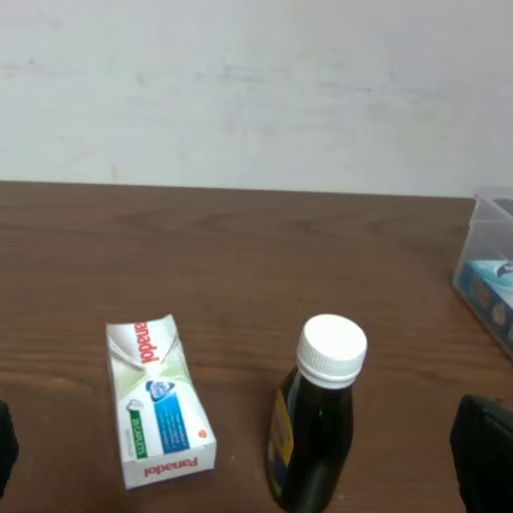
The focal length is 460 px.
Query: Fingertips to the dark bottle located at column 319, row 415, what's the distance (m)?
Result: Approximately 0.134 metres.
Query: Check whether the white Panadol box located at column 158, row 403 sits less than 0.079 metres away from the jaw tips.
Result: No.
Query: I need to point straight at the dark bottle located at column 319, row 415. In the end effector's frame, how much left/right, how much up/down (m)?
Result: Right 0.046 metres, down 0.088 metres.
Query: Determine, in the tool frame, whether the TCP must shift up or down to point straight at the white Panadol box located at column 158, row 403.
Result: Down.
